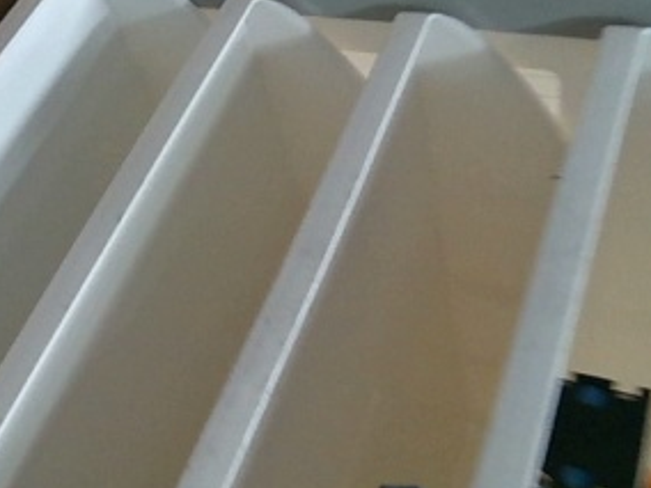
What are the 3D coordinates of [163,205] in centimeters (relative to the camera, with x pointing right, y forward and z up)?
(-5.4, 29.2, 1.3)

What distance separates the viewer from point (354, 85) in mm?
340

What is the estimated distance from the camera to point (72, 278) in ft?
0.865

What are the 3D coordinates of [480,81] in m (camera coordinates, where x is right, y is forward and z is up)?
(0.052, 0.314, 0.056)

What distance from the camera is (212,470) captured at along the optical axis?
224 millimetres

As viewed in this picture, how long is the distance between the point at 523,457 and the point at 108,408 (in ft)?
0.414

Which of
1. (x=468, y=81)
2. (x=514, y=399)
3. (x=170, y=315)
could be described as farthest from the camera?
(x=468, y=81)

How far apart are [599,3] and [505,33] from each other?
33 millimetres

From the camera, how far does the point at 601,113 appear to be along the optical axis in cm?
27.0

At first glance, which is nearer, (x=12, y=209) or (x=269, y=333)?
(x=269, y=333)

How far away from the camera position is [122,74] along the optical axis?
0.365m

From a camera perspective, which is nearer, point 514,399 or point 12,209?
point 514,399

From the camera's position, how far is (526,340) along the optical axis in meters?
0.231

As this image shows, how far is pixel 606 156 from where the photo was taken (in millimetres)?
260

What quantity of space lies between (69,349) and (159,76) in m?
0.149

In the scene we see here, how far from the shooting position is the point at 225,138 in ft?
1.035

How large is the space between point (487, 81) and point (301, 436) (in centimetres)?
13.8

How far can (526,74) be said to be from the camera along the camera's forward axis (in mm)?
321

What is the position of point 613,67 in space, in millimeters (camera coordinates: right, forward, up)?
(85, 279, 53)

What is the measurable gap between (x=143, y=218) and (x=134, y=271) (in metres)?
0.017

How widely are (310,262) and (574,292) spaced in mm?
69

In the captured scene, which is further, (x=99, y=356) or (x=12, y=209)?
(x=12, y=209)

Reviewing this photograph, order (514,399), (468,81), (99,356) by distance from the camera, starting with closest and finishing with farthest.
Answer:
(514,399) → (99,356) → (468,81)
